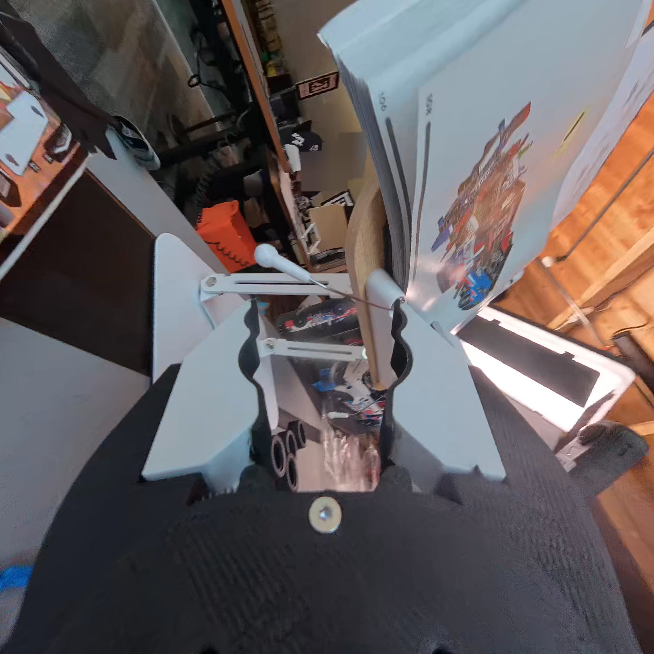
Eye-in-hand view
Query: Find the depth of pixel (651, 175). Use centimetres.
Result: 221 centimetres.
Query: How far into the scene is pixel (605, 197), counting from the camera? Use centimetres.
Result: 260 centimetres.
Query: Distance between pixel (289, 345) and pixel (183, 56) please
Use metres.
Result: 3.59 metres.
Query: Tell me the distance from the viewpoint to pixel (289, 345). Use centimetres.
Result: 37 centimetres.
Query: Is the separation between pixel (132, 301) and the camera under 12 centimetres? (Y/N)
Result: N.
